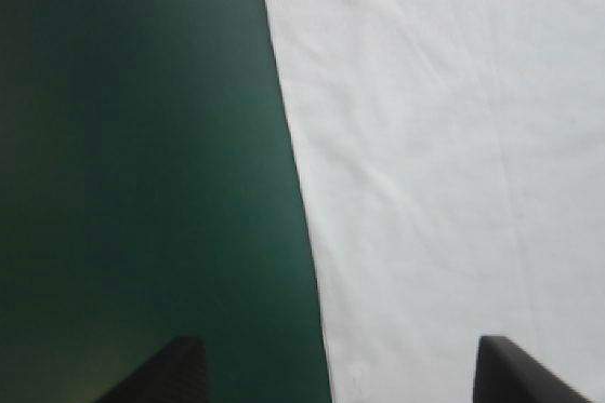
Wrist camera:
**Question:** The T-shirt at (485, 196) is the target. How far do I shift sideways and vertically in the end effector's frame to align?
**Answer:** The gripper should go 9.1 cm to the right and 2.4 cm down.

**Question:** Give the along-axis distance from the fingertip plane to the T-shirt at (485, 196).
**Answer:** 21.7 cm forward.

